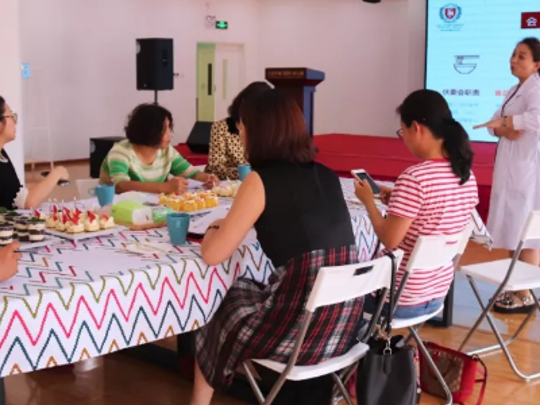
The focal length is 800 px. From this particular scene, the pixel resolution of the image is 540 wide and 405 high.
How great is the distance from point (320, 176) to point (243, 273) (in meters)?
0.48

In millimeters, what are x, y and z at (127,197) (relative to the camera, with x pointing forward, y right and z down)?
(3647, -658, -22)

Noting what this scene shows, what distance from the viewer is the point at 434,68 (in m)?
12.5

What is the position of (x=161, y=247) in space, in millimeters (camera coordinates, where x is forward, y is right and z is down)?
(2774, -381, 159)

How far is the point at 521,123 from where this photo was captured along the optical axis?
4985mm

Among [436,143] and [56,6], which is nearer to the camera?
[436,143]

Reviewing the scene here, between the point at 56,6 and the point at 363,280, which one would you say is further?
the point at 56,6

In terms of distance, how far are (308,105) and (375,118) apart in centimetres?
580

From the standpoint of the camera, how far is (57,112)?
1216cm

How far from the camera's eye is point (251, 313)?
8.82ft

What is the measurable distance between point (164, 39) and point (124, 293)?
367 inches

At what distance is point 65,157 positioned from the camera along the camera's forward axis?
12426mm

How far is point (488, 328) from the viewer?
458 centimetres

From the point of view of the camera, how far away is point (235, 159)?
480cm

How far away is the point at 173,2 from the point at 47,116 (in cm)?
328

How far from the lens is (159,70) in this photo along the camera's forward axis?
11.5 metres

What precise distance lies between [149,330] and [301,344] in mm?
493

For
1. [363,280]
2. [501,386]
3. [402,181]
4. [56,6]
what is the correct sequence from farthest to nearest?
[56,6]
[501,386]
[402,181]
[363,280]

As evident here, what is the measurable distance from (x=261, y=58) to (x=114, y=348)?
13.8 meters

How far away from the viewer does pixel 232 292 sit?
2817 mm

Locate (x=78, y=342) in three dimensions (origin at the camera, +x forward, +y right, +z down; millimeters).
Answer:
(2348, -571, 419)

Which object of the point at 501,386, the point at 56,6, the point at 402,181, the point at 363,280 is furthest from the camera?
the point at 56,6

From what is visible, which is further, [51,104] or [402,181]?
[51,104]
